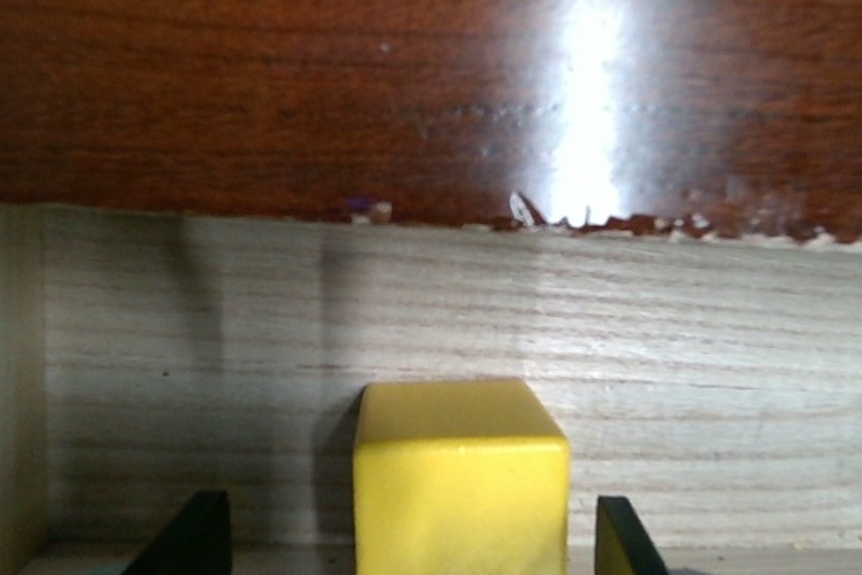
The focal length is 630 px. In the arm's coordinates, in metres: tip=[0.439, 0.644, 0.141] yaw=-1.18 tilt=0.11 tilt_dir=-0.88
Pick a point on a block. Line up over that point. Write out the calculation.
Block: at (461, 467)
Spot straight below the gripper: (419, 511)
Gap right in the picture ≈ 0.009 m
Gap up in the picture ≈ 0.018 m
Picture right, in the arm's axes = (cos(yaw), sin(yaw)) = (cos(-1.18), sin(-1.18)) = (0.381, -0.925)
Picture up, in the arm's axes = (-sin(yaw), cos(yaw)) = (0.925, 0.381)
Move = gap right × picture right + gap up × picture up = 0.009 × (0.381, -0.925) + 0.018 × (0.925, 0.381) = (0.020, -0.001) m
New position = tip + move = (0.439, 0.644) + (0.020, -0.001) = (0.459, 0.643) m
Distance to move = √(0.020² + (-0.001)²) = 0.02002 m
Already lined up (within 0.02 m)? 0.02002 ≥ 0.02, so no
